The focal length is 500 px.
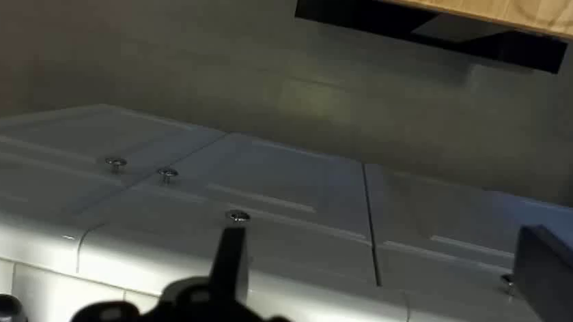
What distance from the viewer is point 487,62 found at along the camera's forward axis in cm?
120.0

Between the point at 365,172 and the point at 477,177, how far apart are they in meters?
0.47

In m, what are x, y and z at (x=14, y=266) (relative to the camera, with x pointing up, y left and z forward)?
(-0.099, 0.255, 0.466)

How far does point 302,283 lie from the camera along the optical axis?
0.46 metres

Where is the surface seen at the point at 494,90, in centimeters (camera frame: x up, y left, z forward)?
(16.9, -49.8, 120.9)

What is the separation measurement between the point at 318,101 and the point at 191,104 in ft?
1.11

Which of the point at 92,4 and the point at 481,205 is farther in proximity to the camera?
the point at 92,4

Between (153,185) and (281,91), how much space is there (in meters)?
0.71

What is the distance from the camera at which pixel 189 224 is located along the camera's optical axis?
537mm

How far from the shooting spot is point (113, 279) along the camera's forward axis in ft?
1.50

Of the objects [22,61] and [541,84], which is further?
[22,61]

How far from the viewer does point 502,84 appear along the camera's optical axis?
1.20 metres

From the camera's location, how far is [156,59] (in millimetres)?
1328

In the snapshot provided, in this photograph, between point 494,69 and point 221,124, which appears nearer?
point 494,69

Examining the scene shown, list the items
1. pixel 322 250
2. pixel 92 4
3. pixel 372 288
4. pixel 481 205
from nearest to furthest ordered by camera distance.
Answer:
pixel 372 288 → pixel 322 250 → pixel 481 205 → pixel 92 4

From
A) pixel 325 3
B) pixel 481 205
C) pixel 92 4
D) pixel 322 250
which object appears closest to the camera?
pixel 322 250

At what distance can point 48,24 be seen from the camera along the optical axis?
52.93 inches

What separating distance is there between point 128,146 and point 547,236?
28.40 inches

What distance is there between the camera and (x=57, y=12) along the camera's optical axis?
1.34 meters

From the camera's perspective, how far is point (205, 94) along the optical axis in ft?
4.36

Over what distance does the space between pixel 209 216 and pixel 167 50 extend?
2.804 feet

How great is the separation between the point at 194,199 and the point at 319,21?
2.495 ft

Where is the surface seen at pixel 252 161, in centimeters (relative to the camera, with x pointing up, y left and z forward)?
(-0.1, 5.8, 85.3)
